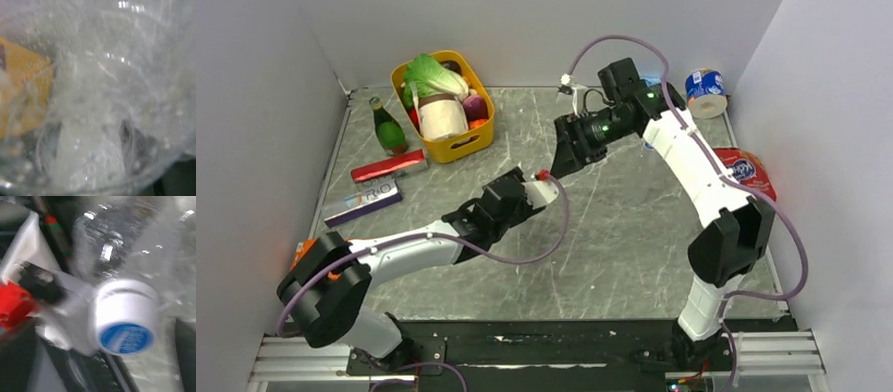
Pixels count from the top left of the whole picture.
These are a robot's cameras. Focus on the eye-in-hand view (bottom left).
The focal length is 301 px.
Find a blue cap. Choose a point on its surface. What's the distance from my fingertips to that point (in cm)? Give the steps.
Where the fingertips would meet: at (103, 323), depth ~ 14.9 cm
Blue cap: at (126, 326), depth ~ 12.5 cm
Ahead = object depth - fingertip depth = 12.5 - 14.9 = -2.4 cm
Right of the fingertips ~ 1.0 cm
Down from the fingertips ~ -0.2 cm
Total distance = sqrt(ahead**2 + right**2 + down**2) = sqrt((-2.4)**2 + 1.0**2 + (-0.2)**2) = 2.6 cm
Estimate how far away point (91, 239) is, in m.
0.155
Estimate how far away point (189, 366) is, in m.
0.101
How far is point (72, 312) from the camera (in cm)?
14.6
